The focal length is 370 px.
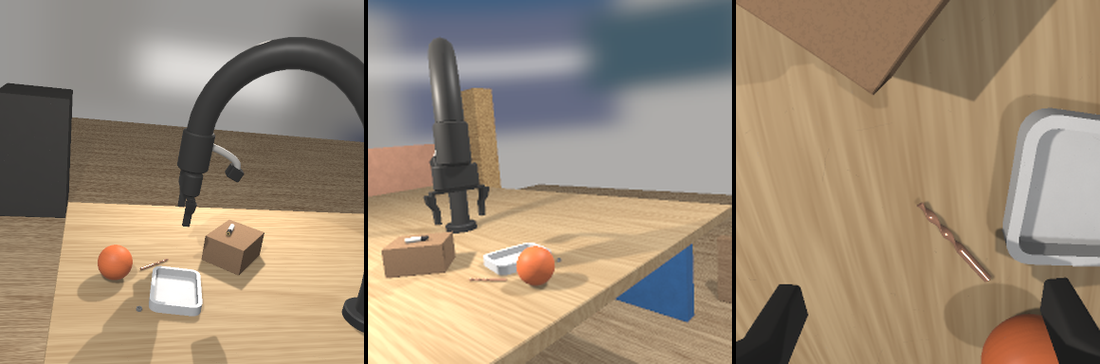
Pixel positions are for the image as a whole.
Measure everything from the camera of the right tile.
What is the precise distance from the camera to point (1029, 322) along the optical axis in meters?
0.227

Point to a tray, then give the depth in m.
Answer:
[1098, 190], 0.213 m

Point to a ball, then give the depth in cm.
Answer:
(1022, 360), 20.7 cm

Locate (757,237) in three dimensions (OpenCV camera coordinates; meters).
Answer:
(-0.114, 0.039, 0.246)

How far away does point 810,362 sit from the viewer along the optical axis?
0.297 m

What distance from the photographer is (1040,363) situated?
20.3 centimetres

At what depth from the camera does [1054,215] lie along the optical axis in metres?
0.222

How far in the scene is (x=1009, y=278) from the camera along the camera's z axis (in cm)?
24.7

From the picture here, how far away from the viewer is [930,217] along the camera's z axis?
0.740ft

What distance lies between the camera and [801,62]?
7.75 inches

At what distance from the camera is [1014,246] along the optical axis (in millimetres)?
215
